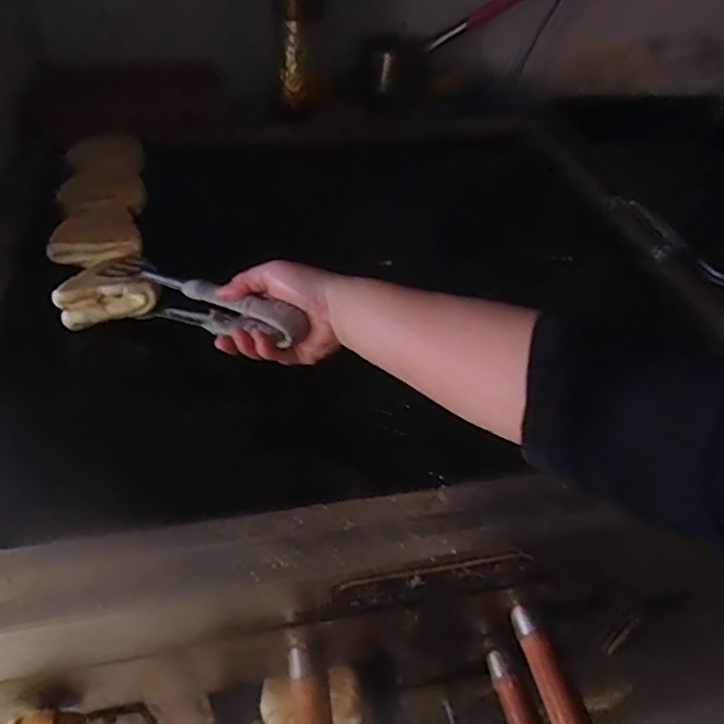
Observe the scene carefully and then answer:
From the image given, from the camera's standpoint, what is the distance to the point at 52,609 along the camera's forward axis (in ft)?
1.342

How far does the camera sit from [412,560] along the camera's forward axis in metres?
0.461

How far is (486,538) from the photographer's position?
47.0 centimetres

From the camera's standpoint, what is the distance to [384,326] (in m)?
0.465

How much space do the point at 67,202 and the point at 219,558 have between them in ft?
1.721

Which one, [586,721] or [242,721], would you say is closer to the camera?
[586,721]

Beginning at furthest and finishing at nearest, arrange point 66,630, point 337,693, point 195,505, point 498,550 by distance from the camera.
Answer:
1. point 195,505
2. point 337,693
3. point 498,550
4. point 66,630

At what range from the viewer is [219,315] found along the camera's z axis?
55.9cm

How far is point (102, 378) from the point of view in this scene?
0.635m

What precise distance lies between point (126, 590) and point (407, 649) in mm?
334

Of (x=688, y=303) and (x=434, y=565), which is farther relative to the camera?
(x=688, y=303)

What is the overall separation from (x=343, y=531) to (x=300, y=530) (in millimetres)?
32

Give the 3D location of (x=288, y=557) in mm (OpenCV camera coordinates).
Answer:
(-55, 146, 451)

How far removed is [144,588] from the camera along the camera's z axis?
424 mm

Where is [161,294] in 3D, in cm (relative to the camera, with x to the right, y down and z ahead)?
(-20.4, -6.9, 61.5)

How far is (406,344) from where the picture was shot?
46.1 cm

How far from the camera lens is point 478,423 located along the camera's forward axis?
461 millimetres

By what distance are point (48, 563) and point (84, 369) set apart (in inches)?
10.13

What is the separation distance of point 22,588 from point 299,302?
28.5 cm

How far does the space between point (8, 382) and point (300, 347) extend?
1.040 feet

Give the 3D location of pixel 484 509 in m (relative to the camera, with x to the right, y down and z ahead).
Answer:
(0.096, 0.116, 0.476)

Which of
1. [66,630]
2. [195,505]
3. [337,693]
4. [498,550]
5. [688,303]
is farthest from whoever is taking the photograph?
[688,303]

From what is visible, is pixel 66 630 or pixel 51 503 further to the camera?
pixel 51 503
